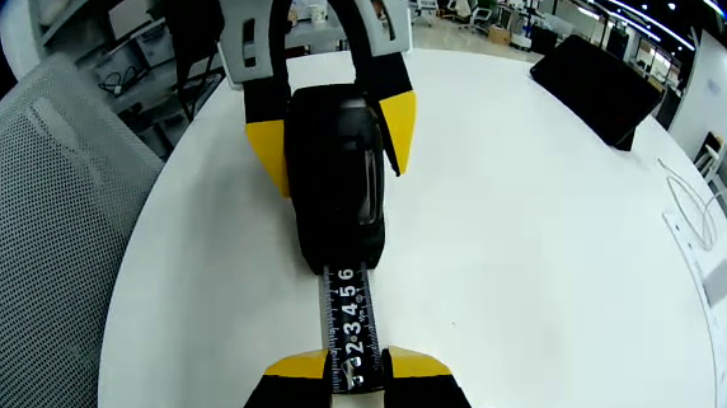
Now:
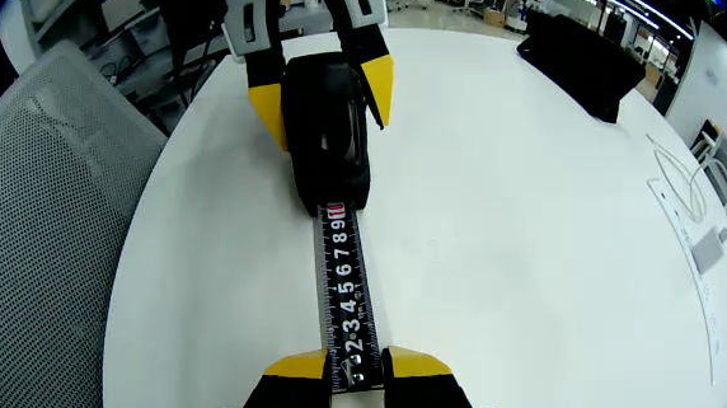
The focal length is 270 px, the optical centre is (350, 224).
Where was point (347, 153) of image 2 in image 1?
[361, 211]
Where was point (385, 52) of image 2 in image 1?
[408, 87]
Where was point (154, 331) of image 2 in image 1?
[149, 380]
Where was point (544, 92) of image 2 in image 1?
[559, 119]
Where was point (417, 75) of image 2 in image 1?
[430, 102]
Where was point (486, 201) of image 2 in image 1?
[506, 251]
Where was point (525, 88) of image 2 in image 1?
[540, 115]
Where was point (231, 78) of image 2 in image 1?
[233, 99]
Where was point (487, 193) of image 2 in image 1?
[507, 241]
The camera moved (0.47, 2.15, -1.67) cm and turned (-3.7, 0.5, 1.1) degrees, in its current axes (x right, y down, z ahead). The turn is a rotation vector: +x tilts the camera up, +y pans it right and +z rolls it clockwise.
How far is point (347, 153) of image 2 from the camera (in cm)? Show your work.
Match in image 1: (361, 211)
Lens distortion: small
Corrected for the turn = (361, 211) rotated by (3.7, -0.5, -1.1) degrees = (358, 193)
Shift in y = 193 - 153 = 40 px
Pixels from centre = 193 - 224 = -31 px
Depth = (focal length × move down - pixels from centre × move ahead) / shift = (270 × 2.15 - (-31) × (-1.67)) / 40 = (580.5 - 51.77) / 40 = 528.73 / 40 = 13.2 cm
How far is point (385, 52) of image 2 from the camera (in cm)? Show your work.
Match in image 1: (408, 87)
Lens distortion: too large to triangulate
Depth ≈ 13.8 cm
